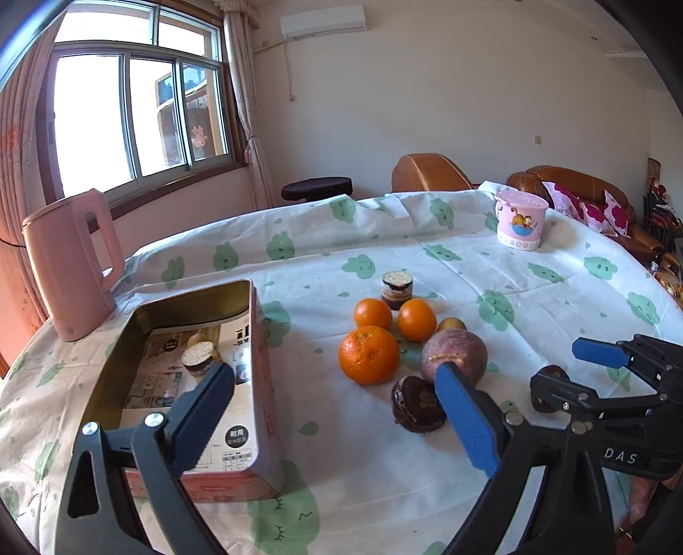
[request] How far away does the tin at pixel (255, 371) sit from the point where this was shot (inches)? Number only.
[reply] 6.1
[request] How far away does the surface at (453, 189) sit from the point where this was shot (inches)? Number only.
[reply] 45.0
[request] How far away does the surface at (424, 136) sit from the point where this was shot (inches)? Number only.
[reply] 79.5
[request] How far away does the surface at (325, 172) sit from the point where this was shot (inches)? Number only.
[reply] 91.5
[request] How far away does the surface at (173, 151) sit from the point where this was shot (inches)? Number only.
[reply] 52.4
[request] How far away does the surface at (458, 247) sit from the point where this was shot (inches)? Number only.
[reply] 14.8
